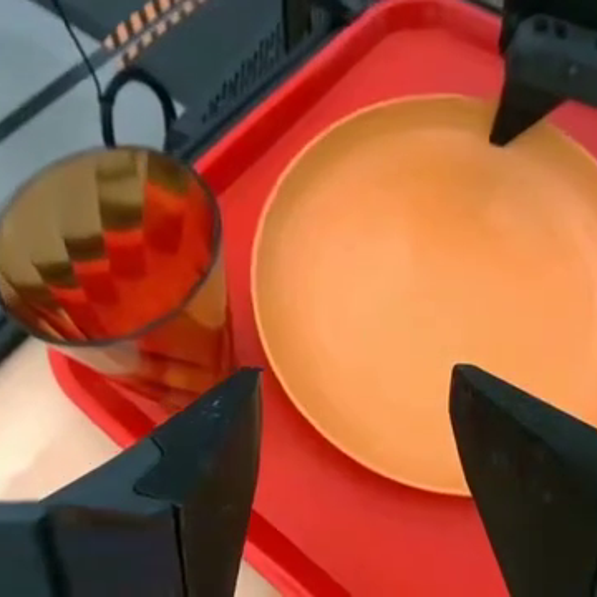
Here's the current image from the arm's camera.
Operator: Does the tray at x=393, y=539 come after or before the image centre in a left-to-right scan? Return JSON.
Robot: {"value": "after"}
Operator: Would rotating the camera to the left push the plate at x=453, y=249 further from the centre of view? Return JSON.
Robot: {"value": "yes"}
